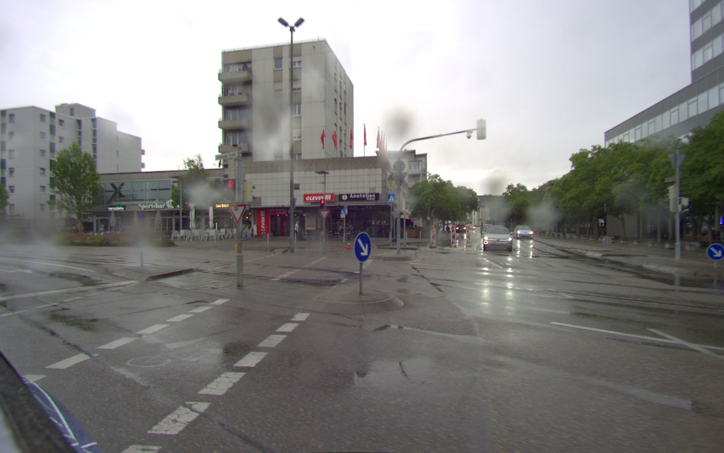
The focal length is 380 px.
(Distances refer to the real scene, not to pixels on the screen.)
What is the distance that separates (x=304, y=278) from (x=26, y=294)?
6.87 meters

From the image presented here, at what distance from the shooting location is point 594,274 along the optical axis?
1268 centimetres

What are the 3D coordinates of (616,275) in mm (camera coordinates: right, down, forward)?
(8338, 1563, 12063)

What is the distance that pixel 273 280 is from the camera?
1127 centimetres

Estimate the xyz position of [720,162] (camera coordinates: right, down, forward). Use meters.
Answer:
(24.27, -4.07, 25.06)

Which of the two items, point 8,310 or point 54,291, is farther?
point 54,291

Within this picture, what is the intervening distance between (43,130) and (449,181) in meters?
63.3

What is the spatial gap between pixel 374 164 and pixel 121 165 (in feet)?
201

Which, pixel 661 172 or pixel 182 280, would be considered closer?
pixel 182 280

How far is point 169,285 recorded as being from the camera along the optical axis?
33.5 feet

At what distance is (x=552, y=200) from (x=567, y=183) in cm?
313

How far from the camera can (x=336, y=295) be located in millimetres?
36673

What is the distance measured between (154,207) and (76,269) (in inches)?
1296

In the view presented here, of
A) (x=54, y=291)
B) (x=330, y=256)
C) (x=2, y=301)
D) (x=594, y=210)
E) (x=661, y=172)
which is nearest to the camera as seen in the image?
(x=2, y=301)

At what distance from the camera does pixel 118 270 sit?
1417cm

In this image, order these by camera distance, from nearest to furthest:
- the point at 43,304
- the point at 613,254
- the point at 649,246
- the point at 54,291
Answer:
1. the point at 43,304
2. the point at 54,291
3. the point at 613,254
4. the point at 649,246

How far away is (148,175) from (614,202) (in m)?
56.7

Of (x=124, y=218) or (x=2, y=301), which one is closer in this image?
(x=2, y=301)

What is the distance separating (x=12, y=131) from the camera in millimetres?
59223

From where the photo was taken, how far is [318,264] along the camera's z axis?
15.9 m

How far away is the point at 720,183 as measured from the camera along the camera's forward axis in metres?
24.7

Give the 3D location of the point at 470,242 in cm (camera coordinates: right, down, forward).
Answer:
(850, 124, 2812)

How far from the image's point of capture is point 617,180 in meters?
44.2
